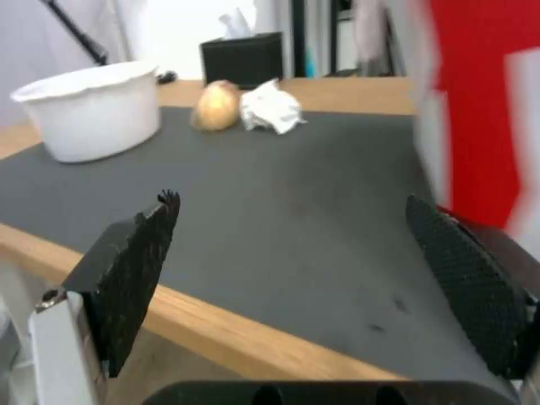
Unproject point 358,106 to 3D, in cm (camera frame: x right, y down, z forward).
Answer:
(17.4, -14.2, 54.5)

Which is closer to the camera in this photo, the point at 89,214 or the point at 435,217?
the point at 435,217

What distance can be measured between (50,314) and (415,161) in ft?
1.23

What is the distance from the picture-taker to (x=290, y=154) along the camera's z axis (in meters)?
0.41

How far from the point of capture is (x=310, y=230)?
0.27 meters

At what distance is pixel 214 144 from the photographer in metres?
0.47

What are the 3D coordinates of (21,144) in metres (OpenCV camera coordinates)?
(-0.545, -0.094, 0.596)

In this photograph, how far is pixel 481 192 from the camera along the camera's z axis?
0.16 m

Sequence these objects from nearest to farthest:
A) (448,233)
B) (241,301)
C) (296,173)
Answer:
(448,233) → (241,301) → (296,173)

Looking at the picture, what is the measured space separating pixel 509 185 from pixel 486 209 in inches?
0.75

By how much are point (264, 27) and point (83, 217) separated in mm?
702

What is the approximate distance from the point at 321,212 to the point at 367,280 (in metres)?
0.09

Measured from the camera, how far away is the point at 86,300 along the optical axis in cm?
7.3

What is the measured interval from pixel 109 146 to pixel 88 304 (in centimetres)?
45.4

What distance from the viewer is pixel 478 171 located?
0.522 ft

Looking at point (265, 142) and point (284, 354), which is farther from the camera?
point (265, 142)

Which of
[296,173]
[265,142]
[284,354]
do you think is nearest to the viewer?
[284,354]

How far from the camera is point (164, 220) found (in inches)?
4.33

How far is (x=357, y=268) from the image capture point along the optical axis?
23.0 centimetres

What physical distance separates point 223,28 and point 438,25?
0.69m

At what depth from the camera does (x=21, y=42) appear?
1040mm

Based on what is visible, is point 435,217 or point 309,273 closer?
point 435,217

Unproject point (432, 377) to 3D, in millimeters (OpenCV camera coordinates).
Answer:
(95, 78, 160)
